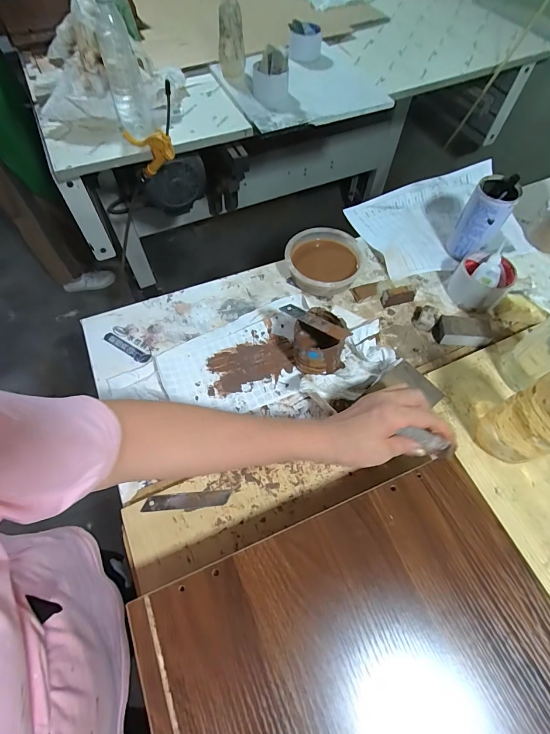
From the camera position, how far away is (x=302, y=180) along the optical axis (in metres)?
1.535

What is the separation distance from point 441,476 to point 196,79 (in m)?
1.063

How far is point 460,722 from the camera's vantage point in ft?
0.936

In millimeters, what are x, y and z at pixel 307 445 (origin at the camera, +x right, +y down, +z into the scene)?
(33, 80, 364)

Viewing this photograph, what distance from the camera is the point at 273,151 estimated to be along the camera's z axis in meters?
1.330

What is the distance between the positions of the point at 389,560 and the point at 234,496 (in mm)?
177

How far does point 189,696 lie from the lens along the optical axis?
28.4 centimetres

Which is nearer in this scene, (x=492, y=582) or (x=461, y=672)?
(x=461, y=672)

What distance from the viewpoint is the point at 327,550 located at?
13.47 inches

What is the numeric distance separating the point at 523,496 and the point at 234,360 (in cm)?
40.4

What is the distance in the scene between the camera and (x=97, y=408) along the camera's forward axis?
30.0 centimetres

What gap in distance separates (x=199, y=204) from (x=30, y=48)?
578 mm

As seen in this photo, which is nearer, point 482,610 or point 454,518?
point 482,610

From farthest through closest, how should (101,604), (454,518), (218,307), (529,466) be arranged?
(218,307) → (529,466) → (101,604) → (454,518)

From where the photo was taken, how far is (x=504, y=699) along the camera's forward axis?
29.3cm

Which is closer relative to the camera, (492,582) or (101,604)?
(492,582)

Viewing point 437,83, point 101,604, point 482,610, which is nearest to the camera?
point 482,610

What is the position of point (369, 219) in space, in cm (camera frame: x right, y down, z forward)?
(18.8, -29.5, 72.2)

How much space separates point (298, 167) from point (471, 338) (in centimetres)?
120.7

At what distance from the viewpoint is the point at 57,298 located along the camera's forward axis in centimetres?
165.1

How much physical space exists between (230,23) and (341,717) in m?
1.243

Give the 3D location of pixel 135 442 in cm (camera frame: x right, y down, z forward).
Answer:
(-12.9, 7.0, 33.1)

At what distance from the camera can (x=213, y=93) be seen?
87.5 centimetres
